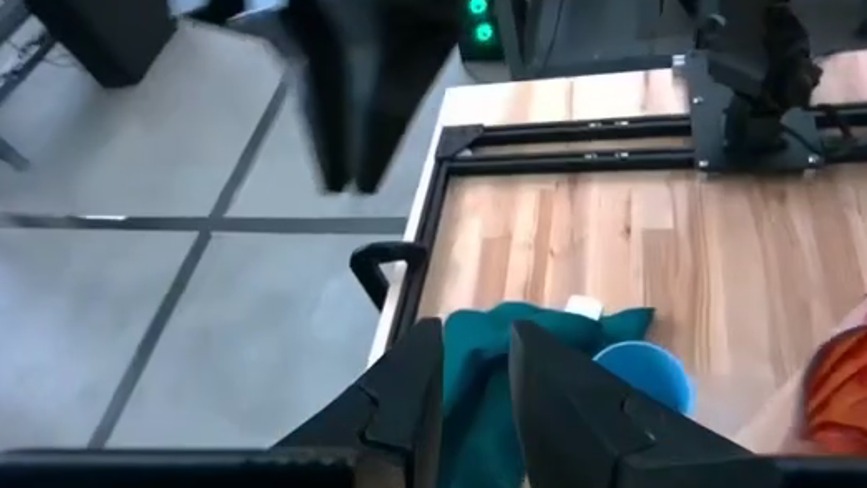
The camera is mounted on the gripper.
If the gripper moved sideways into the blue cup, which side of the gripper, left or right, would lead into the contact, as the camera sees it?
[a] right
[b] left

a

If the image centre were the origin and the x-axis pointed left, would the blue cup's x value be negative or positive?
[a] negative
[b] positive

a

